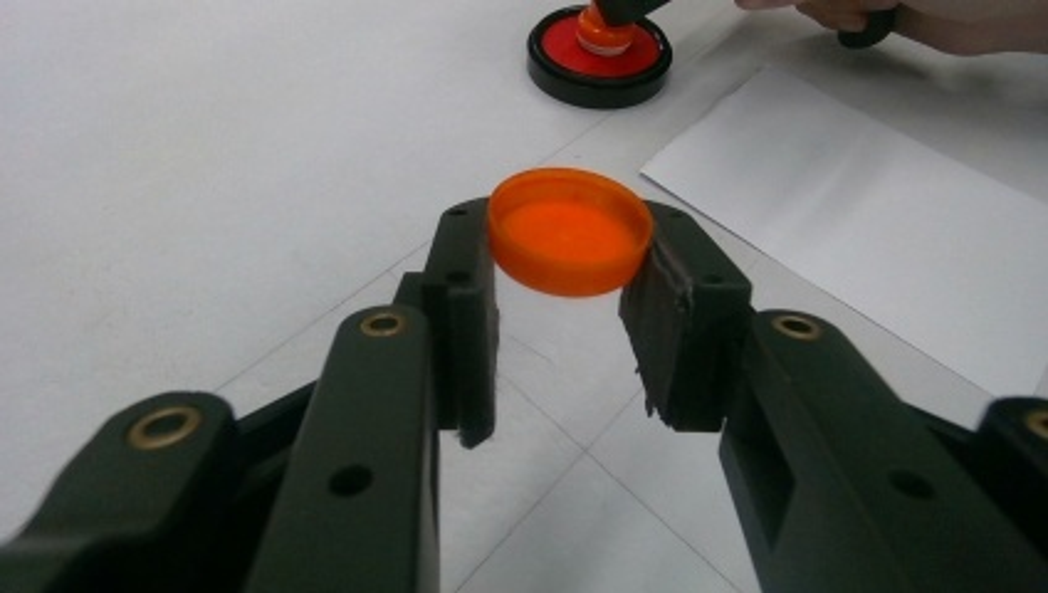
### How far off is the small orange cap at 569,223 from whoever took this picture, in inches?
4.3

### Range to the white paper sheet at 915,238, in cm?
20.7

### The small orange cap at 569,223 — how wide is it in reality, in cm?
3.1

